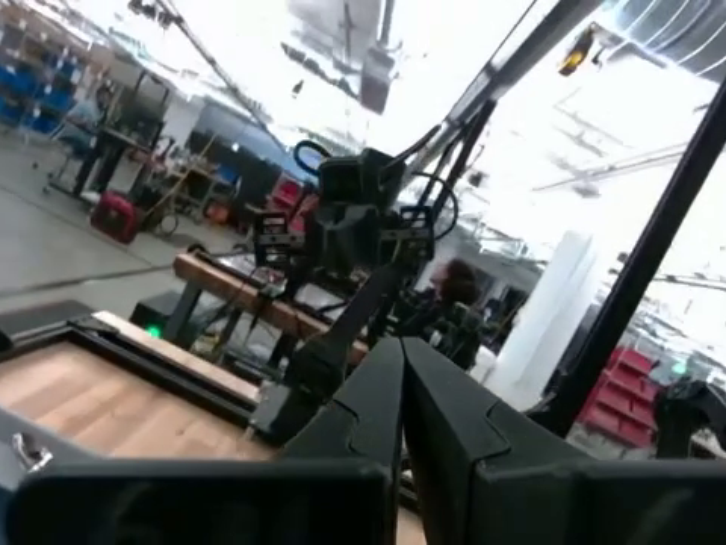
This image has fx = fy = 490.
Camera-to-point at (518, 227) range?
17.2ft.
What depth would a depth sensor at the camera report for the point at (233, 58)?
17.6ft.
What distance separates the point at (564, 203) from the camera?
16.9ft.
How far away from the viewer does the point at (407, 482) sit?
2.6ft.
